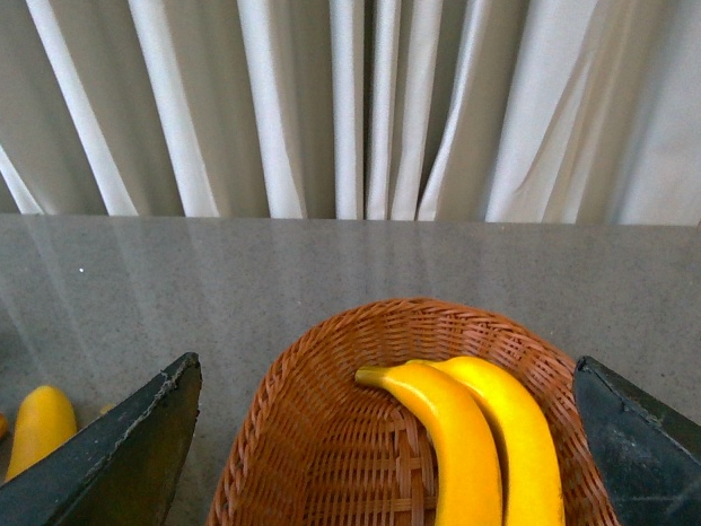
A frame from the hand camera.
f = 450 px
Question: Depth of pixel (647, 194) from the viewer?
Answer: approximately 61.0 cm

Question: Taking depth into account, what's the distance between pixel (172, 342) and pixel (178, 306)?
Answer: approximately 6.0 cm

Question: camera distance: pixel (196, 472) less than pixel (178, 306)? Write 1 for yes and 0 for no.
Answer: 1

Question: Looking at this photo, what's the depth of pixel (289, 165)?
Answer: approximately 64.0 cm

Question: Distance of pixel (334, 454) from the lens?
Answer: approximately 33.1 cm

Question: Let me know the depth of pixel (172, 342).
Answer: approximately 45.6 cm

Question: what is distance of pixel (278, 508) to the camera
Answer: approximately 28.2 cm

